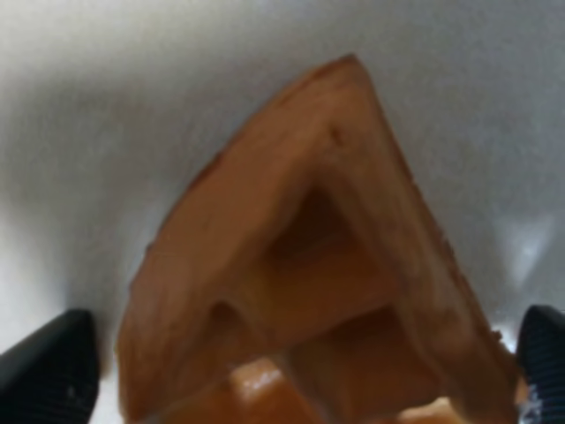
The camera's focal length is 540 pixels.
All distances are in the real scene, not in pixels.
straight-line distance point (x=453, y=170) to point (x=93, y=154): 7 centimetres
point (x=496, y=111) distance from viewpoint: 10 centimetres
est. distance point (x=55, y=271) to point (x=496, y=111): 9 centimetres
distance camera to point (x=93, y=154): 10 centimetres
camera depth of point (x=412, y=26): 9 centimetres
